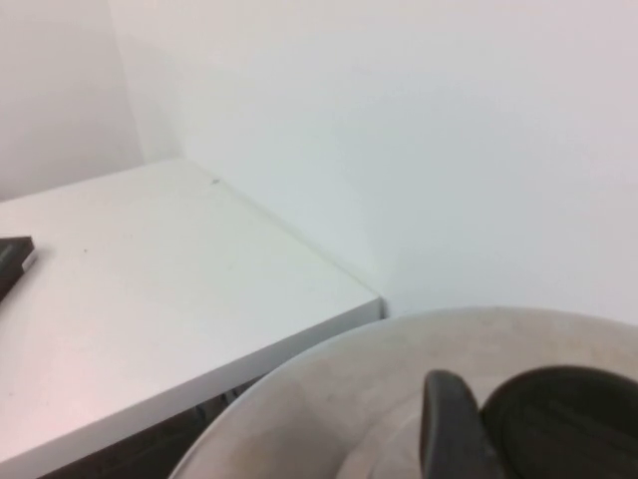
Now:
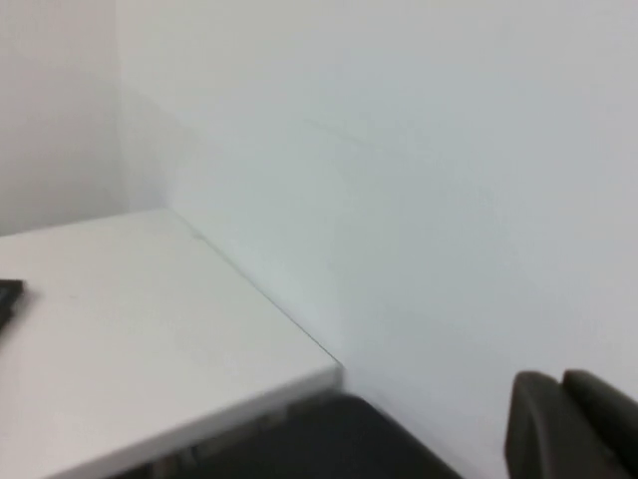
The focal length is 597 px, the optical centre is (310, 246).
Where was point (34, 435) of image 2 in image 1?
[36, 395]
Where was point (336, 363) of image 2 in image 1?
[378, 297]
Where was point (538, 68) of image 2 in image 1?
out of view
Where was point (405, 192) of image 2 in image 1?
[444, 59]
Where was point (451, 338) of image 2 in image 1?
[516, 239]
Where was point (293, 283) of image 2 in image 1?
[323, 211]
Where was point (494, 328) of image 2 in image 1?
[575, 214]
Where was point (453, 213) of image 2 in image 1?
[508, 70]
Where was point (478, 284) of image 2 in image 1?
[548, 160]
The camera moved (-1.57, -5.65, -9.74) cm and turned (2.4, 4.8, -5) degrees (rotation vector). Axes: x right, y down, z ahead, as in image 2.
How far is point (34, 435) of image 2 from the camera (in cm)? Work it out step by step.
Match in image 1: (36, 395)
Lens distortion: small
Without the rotation = (36, 395) rotated by (-2.4, -4.8, 5) degrees = (-45, 401)
Disparity in x = -45 - 34 = -79 px
Pixels from centre = -45 - 310 = -355 px
Depth = (focal length * move right - pixels from centre * move ahead) / disparity = (597 * (-1.57) - (-355) * (-9.74)) / (-79) = (-937.29 - 3457.7) / (-79) = -4394.99 / (-79) = 55.6 cm
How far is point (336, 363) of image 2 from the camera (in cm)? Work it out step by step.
Match in image 1: (378, 297)
Lens distortion: small
Without the rotation = (378, 297) rotated by (-2.4, -4.8, 5) degrees = (322, 325)
Disparity in y = 325 - 363 = -38 px
Pixels from centre = 325 - 246 = 79 px
Depth = (focal length * move down - pixels from centre * move ahead) / disparity = (597 * (-5.65) - 79 * (-9.74)) / (-38) = (-3373.05 - (-769.46)) / (-38) = -2603.59 / (-38) = 68.5 cm
